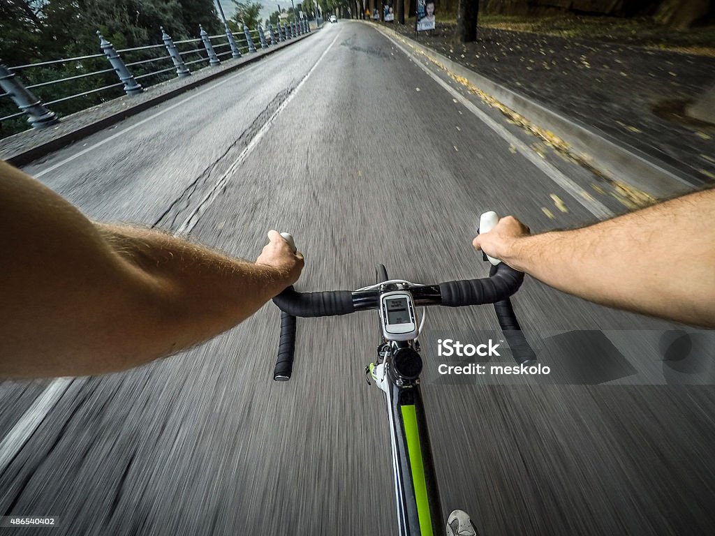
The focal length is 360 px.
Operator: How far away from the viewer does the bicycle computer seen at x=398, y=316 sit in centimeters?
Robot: Approx. 57.6 centimetres.
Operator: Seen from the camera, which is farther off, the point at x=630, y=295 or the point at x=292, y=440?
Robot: The point at x=292, y=440.
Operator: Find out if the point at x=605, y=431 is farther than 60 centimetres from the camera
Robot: Yep.
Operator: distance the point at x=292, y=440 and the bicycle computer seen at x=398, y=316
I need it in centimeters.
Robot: Approx. 44.1 centimetres.
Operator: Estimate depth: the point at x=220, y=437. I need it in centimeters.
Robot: Approx. 82.3 centimetres.
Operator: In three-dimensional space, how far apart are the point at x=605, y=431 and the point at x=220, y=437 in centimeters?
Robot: Approx. 84.8 centimetres.
